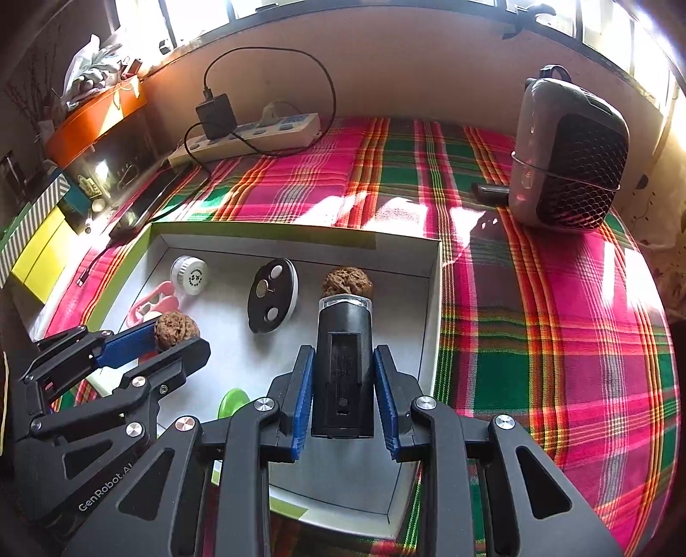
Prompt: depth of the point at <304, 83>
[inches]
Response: 12.7 inches

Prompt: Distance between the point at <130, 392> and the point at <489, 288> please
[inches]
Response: 8.2 inches

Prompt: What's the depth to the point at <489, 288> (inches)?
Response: 6.2 inches

